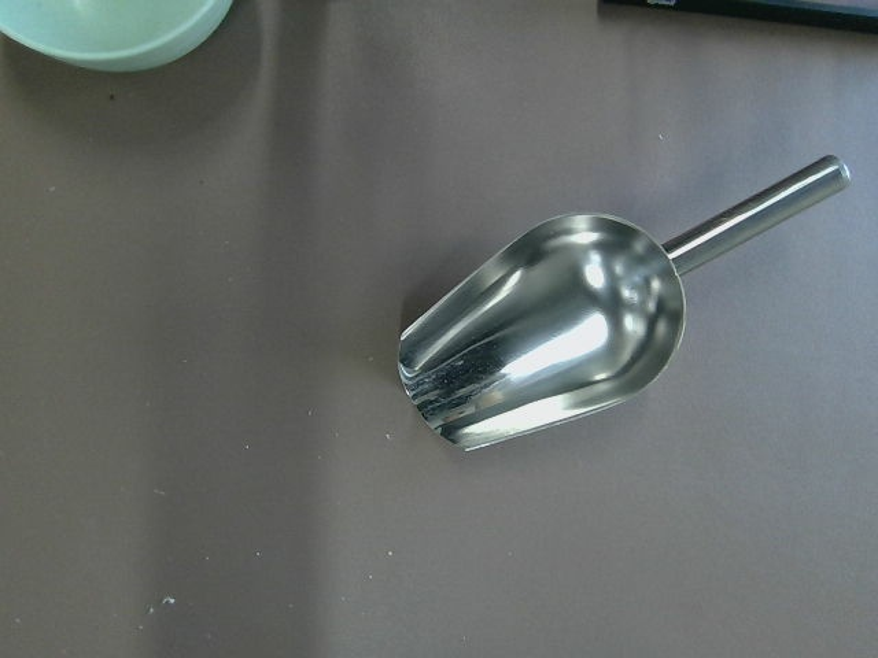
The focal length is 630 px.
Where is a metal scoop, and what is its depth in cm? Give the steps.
Position in the image: (568, 321)
Edges: (579, 214), (674, 348)
Span in pixels = sqrt((674 - 579)^2 + (348 - 214)^2) = 164 px
Real span: about 8.2 cm
Distance from the camera = focal length * real span / span in pixels = 630 * 8.2 / 164 = 31.5 cm
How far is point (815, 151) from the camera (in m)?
0.362
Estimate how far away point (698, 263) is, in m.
0.316
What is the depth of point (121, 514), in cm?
33.6
